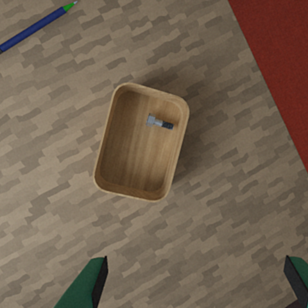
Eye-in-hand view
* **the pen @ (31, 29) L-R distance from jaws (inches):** left: 7
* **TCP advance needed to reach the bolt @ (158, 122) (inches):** 10
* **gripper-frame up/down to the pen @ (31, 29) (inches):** up: 5
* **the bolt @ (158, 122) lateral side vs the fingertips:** left
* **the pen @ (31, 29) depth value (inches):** 13
